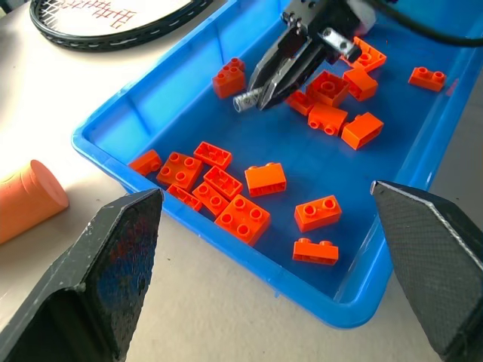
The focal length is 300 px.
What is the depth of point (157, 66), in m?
0.24
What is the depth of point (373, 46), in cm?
31.2
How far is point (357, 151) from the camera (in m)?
0.25
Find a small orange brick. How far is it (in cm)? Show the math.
Pixel: (315, 214)
Opposite edges: (295, 220), (339, 206)
Apparent size = √((339 − 295)² + (220 − 206)²) = 46 px
Real size ≈ 3.2 cm
Distance = focal length × real size ÷ apparent size = 300 × 3.2 ÷ 46 = 20.9 cm
